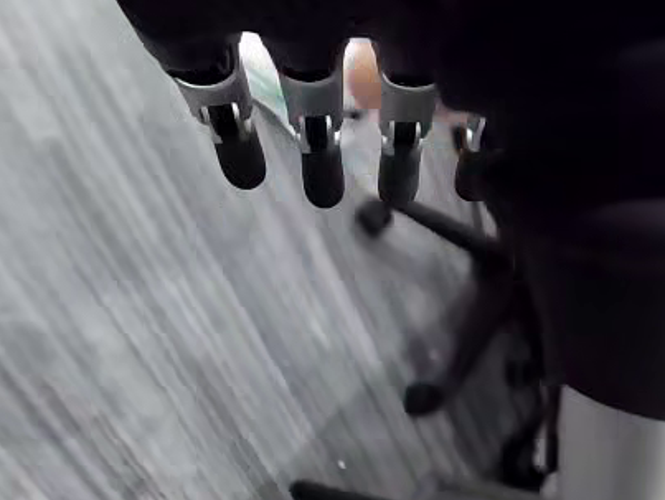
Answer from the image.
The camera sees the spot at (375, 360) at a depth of 0.80 m.
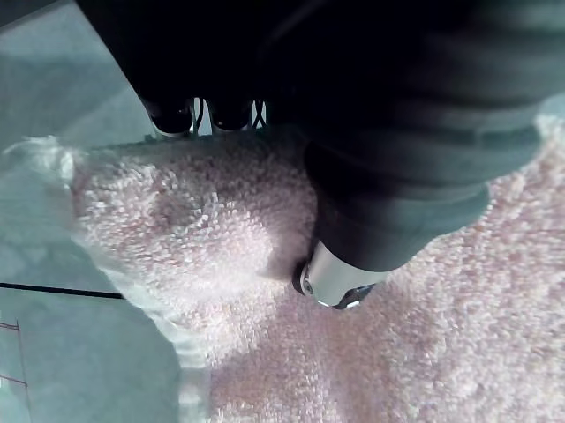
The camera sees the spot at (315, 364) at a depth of 0.14 m.
